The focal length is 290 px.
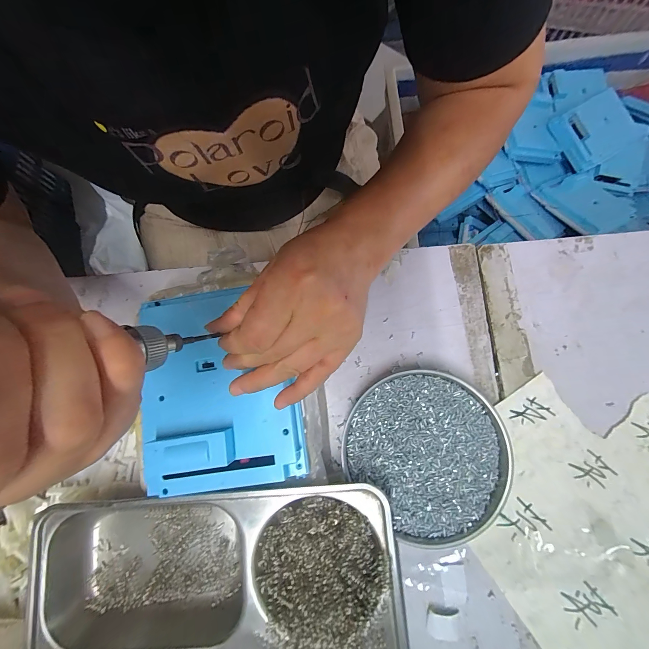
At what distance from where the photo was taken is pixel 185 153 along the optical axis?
20.0 centimetres

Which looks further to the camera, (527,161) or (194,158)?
(527,161)

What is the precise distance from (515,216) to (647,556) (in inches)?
21.66

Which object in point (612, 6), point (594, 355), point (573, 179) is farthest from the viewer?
point (612, 6)

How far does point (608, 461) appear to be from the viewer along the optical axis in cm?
25.1

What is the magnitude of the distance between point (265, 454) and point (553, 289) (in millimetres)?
306

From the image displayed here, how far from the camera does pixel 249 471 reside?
219 mm

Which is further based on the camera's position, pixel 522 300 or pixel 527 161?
pixel 527 161

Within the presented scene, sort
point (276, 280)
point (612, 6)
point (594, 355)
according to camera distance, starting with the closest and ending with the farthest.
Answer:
point (276, 280), point (594, 355), point (612, 6)

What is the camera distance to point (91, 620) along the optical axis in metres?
0.241

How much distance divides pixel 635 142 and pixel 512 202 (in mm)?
346

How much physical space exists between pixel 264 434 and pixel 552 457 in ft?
0.810

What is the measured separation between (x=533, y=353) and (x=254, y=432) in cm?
26.1

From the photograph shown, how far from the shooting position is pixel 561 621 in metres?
0.232

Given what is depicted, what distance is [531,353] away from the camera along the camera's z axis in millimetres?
275

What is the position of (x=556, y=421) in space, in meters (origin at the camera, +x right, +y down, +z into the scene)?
(0.206, 0.086, 0.259)

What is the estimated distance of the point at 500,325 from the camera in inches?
11.03

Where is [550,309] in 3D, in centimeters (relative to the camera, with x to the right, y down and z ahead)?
(21.9, -1.4, 28.2)

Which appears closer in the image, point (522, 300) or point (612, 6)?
point (522, 300)

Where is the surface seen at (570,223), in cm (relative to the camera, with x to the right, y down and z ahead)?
(50.7, -20.7, 60.1)

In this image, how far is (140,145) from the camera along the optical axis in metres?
0.187

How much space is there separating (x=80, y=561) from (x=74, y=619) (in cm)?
3.9

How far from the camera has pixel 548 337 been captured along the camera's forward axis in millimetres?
277
